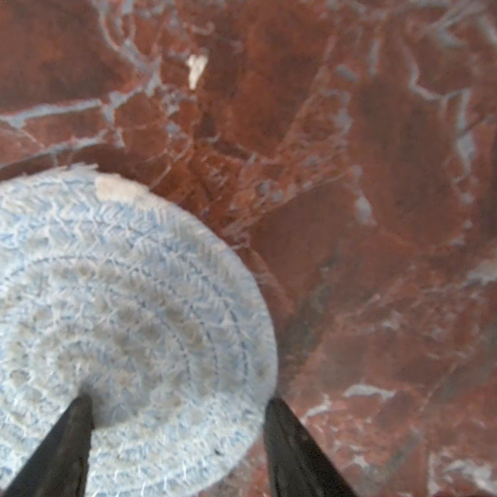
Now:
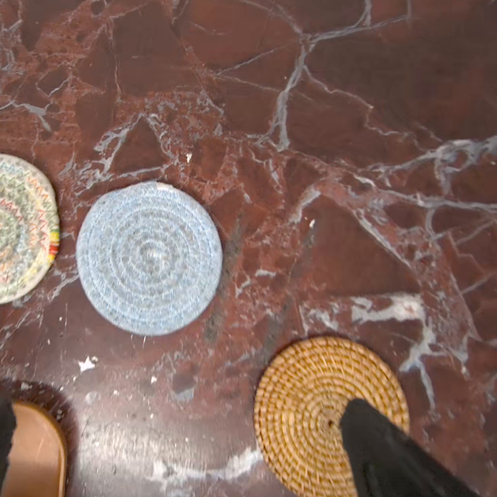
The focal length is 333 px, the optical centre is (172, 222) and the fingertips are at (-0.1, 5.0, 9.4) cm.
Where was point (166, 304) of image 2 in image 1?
[127, 466]
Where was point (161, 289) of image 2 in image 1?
[116, 440]
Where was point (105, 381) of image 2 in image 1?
out of view
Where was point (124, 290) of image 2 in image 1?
[25, 436]
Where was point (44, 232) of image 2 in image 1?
out of view
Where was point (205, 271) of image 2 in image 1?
[227, 413]
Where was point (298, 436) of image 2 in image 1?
out of view
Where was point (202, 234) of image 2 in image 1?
[229, 335]
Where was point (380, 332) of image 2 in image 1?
out of view
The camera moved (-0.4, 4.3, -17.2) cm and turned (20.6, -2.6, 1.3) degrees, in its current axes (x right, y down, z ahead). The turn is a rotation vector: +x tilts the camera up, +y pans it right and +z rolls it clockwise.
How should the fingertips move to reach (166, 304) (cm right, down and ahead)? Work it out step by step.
Match in image 1: (127, 466)
Lens distortion: small
Without the rotation = (127, 466) rotated by (-20.6, 2.6, -1.3) degrees = (135, 730)
Parallax in y = 730 - 304 = 426 px
Pixels from centre = 730 - 222 = 508 px
Depth = (focal length * move down - pixels from centre * move ahead) / parallax = (333 * 4.3 - 508 * (-17.2)) / 426 = (1431.9 - (-8737.6)) / 426 = 10169.5 / 426 = 23.9 cm
Right of the camera: about -0.4 cm
Down from the camera: about 5.5 cm
Offset = (right, down, depth) - fingertips = (-0.4, 5.5, 23.9) - (-0.1, 5.0, 9.4) = (-0.3, 0.5, 14.5) cm
Between the fingers? no
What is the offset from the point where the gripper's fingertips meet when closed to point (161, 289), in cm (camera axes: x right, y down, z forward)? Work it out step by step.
Match in image 1: (116, 440)
Lens distortion: small
Without the rotation = (116, 440) rotated by (-20.6, 2.6, -1.3) degrees = (120, 676)
Parallax in y = 676 - 289 = 387 px
Pixels from centre = 676 - 222 = 454 px
Depth = (focal length * move down - pixels from centre * move ahead) / parallax = (333 * 4.3 - 454 * (-17.2)) / 387 = (1431.9 - (-7808.8)) / 387 = 9240.7 / 387 = 23.9 cm
Right of the camera: about -0.8 cm
Down from the camera: about 4.5 cm
Offset = (right, down, depth) - fingertips = (-0.8, 4.5, 23.9) - (-0.1, 5.0, 9.4) = (-0.7, -0.5, 14.5) cm
Between the fingers? no
